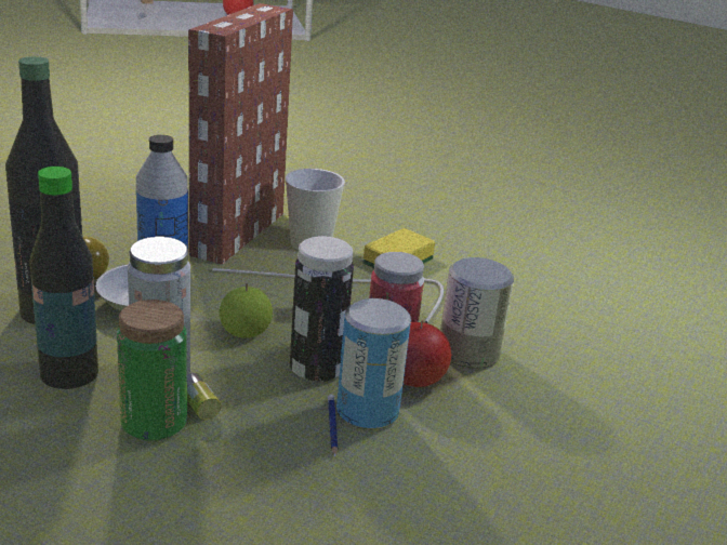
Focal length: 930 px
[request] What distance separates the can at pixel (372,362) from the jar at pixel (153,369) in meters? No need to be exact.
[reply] 0.2 metres
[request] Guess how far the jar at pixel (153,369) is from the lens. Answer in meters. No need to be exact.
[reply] 0.9 metres
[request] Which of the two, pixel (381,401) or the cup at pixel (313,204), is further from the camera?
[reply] the cup at pixel (313,204)
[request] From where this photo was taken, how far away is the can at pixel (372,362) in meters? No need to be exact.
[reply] 0.9 metres
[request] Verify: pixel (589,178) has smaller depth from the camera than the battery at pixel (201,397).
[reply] no
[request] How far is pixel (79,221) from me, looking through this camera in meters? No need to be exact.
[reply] 1.1 metres
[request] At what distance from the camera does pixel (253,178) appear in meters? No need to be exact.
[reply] 1.3 metres
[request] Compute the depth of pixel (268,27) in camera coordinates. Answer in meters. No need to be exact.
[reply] 1.2 metres
